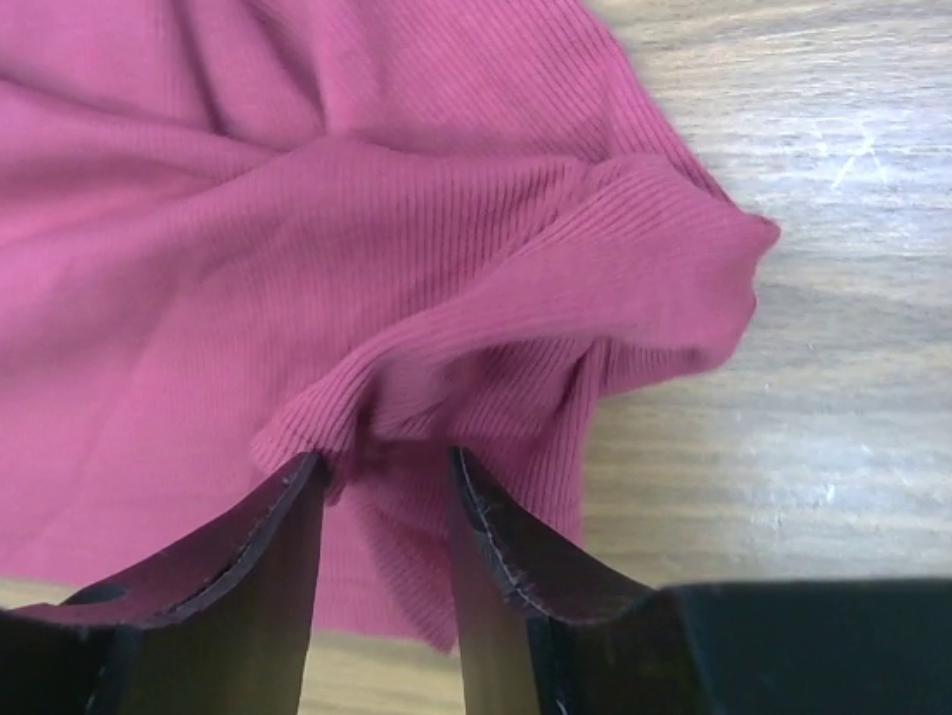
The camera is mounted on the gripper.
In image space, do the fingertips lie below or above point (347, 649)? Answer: above
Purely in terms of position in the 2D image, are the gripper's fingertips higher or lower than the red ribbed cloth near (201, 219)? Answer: lower
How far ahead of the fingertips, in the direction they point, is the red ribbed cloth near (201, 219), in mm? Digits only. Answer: 37
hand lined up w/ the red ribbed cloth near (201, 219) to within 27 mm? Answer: no
